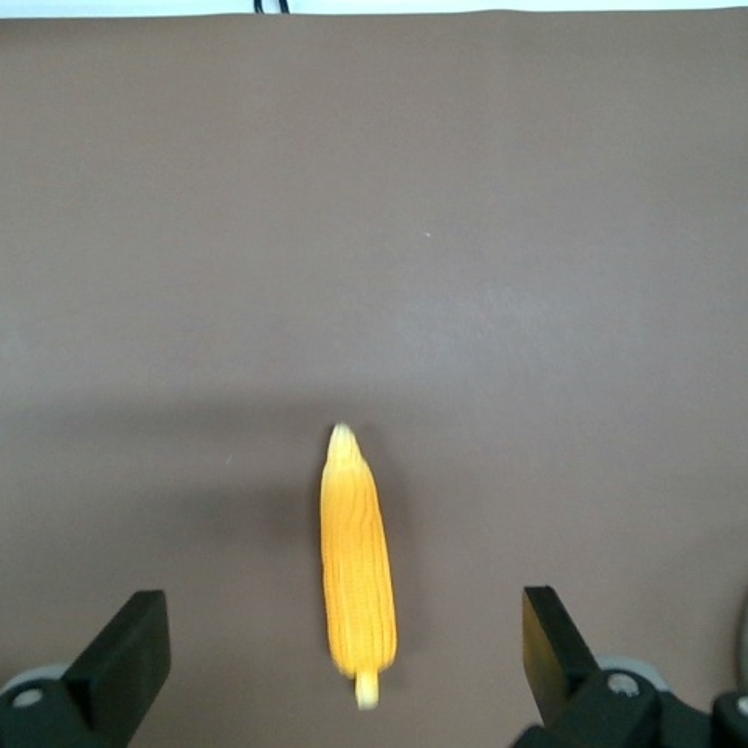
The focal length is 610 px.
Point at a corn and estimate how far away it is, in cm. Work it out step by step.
Position in the image: (354, 544)
Edges: (343, 424), (369, 708)
Apparent size = √((369 - 343)² + (708 - 424)²) = 285 px
True size ≈ 21.2 cm
Depth = focal length · true size / apparent size = 610 · 21.2 / 285 = 45.4 cm
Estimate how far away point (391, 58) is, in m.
0.457
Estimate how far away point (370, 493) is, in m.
0.438
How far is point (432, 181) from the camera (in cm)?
45.9
